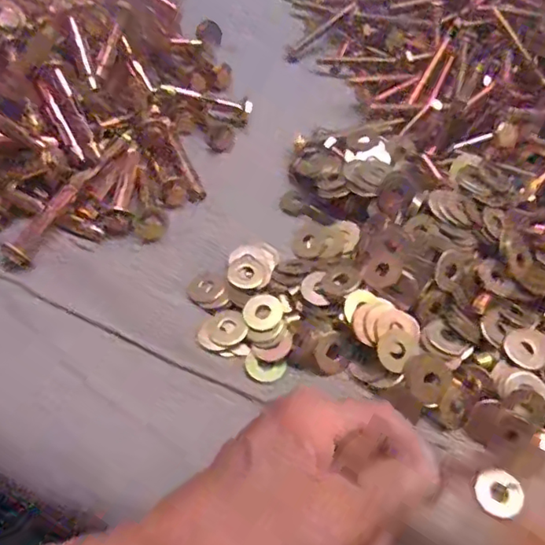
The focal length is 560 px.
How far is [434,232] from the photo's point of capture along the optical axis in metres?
0.297

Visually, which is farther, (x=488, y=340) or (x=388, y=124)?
(x=388, y=124)

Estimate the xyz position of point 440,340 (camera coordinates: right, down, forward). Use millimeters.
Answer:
(83, 34, 279)

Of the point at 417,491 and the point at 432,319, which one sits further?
the point at 432,319

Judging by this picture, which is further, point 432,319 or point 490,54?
point 490,54

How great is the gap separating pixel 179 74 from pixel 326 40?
11.7 centimetres

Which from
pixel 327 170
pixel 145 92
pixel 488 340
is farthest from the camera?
pixel 145 92

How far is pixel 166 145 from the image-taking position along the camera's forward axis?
361 mm

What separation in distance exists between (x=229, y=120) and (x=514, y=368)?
0.242 meters

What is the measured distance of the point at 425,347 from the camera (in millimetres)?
277

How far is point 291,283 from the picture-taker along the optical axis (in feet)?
1.026

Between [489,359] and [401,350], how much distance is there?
1.74 inches

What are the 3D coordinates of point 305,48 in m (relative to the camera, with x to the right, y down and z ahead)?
(0.026, -0.173, 0.436)

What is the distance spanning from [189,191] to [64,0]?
15.5cm

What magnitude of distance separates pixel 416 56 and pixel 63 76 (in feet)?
0.775

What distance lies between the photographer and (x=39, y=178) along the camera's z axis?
1.099 ft

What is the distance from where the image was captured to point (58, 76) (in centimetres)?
33.9

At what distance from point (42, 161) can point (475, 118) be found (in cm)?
26.1

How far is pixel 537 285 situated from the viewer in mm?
289

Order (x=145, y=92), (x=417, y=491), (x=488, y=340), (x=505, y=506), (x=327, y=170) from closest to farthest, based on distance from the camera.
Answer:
(x=417, y=491) < (x=505, y=506) < (x=488, y=340) < (x=327, y=170) < (x=145, y=92)

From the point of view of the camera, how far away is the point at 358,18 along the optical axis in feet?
1.397

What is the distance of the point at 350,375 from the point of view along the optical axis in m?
0.281

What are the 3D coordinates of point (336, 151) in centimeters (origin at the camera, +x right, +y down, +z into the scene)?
(4.0, -7.6, 35.3)
